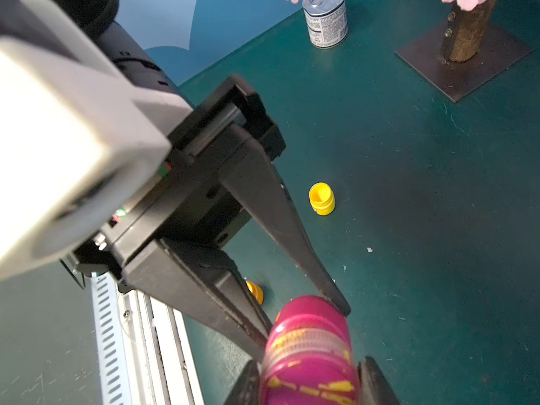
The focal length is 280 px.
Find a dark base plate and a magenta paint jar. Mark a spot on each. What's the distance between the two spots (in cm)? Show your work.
Dark base plate: pixel (457, 78), depth ~ 43.0 cm
Magenta paint jar: pixel (310, 378), depth ~ 8.2 cm
Gap in the image plane ~ 33.9 cm
Depth gap = 43.0 - 8.2 = 34.8 cm
Straight-line distance = sqrt(gap in the image plane**2 + depth gap**2) = sqrt(33.9**2 + 34.8**2) = 48.6 cm
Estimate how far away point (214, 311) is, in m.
0.112
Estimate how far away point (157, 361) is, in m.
0.372
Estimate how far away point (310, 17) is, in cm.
50.2
